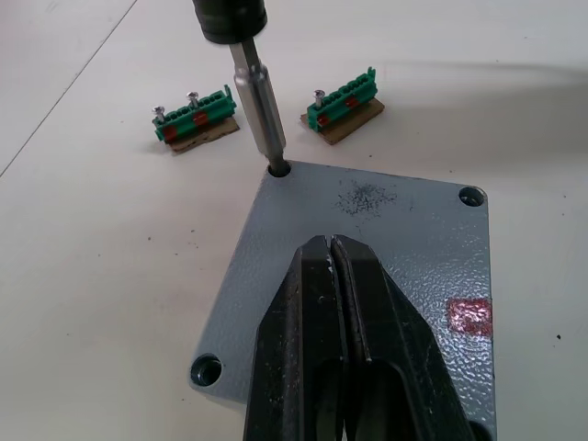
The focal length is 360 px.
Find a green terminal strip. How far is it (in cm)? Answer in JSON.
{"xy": [358, 91], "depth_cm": 20.7}
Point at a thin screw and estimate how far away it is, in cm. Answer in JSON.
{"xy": [158, 110], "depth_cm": 20.1}
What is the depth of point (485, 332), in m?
0.09
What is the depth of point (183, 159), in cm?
21.5
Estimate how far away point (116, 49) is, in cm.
29.0
